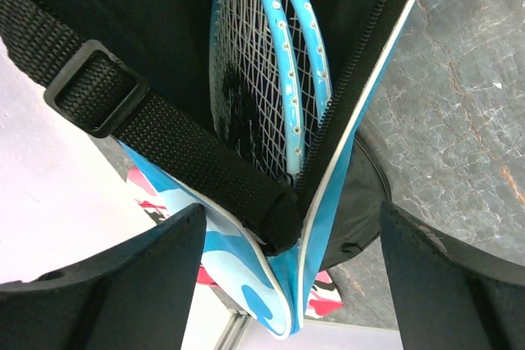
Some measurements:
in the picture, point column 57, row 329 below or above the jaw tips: below
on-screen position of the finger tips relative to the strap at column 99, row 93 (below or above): below
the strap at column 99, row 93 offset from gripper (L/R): left: 5.5 centimetres
